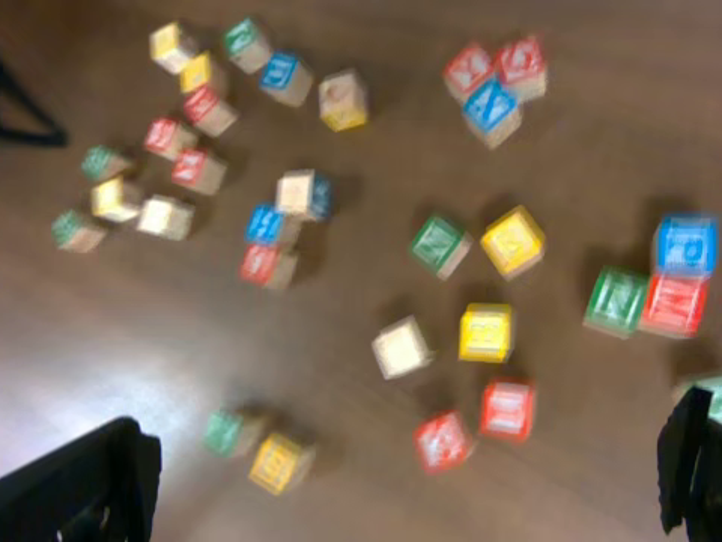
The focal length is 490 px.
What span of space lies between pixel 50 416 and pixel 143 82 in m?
0.373

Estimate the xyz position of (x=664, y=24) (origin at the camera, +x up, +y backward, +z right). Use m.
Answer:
(0.183, -0.348, 0.225)

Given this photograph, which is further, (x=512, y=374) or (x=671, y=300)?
(x=512, y=374)

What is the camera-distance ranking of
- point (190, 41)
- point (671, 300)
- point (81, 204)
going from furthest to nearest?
point (81, 204)
point (190, 41)
point (671, 300)

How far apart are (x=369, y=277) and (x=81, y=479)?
336mm

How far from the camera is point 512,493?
334mm

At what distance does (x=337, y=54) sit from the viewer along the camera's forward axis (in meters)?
0.459

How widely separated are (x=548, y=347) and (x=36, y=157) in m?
0.617

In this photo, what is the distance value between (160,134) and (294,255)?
0.621ft

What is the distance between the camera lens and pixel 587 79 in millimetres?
364

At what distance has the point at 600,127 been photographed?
0.354 metres

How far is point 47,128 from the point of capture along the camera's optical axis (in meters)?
0.375

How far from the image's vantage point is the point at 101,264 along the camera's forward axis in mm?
528

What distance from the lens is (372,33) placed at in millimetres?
448

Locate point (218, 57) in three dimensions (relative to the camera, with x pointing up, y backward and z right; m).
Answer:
(0.223, -0.517, -0.148)

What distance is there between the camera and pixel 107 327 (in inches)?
20.04

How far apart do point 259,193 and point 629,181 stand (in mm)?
313

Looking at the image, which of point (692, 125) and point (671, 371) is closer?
point (671, 371)

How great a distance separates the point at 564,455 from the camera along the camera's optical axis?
0.325 metres

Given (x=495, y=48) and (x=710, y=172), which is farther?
(x=495, y=48)

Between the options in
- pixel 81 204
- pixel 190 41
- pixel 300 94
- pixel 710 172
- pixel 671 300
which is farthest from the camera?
pixel 81 204

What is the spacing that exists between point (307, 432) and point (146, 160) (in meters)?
0.336

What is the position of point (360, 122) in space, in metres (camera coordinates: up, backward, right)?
(0.132, -0.434, 0.000)
